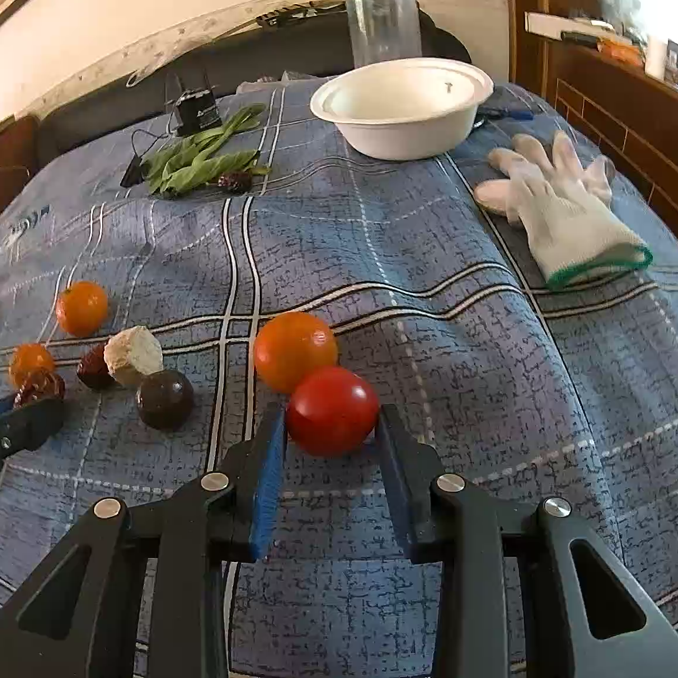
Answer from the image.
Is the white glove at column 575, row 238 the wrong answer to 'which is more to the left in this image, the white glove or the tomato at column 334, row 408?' yes
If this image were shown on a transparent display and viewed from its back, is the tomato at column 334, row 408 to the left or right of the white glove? right
